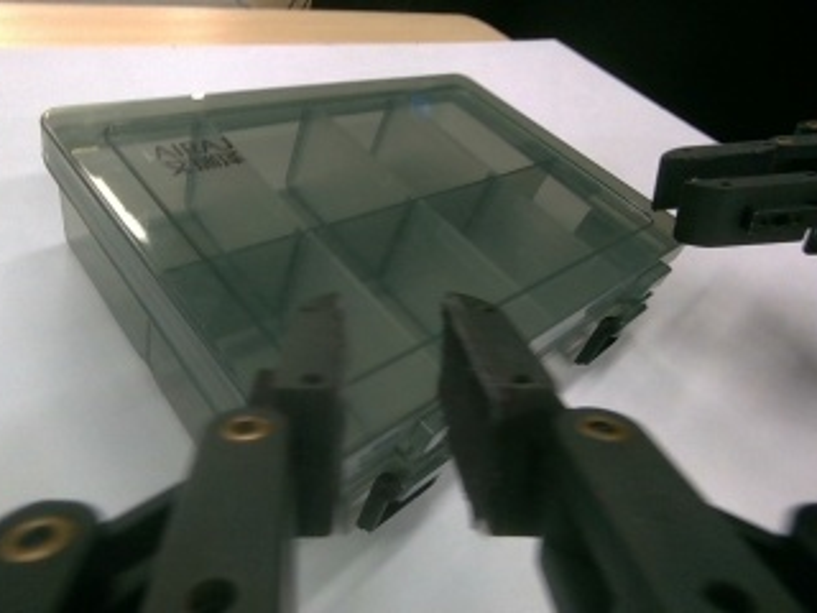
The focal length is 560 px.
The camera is 14.1 centimetres above the table.
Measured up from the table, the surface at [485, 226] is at 2.1 centimetres.
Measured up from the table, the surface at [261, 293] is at 2.4 centimetres.
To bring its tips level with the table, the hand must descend 6.0 centimetres.
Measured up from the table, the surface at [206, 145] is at 3.8 centimetres.
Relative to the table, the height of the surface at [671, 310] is 0.0 centimetres.
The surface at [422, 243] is 3.0 centimetres above the table.
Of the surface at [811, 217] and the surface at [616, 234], the surface at [811, 217] is higher.
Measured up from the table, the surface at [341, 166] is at 3.1 centimetres.
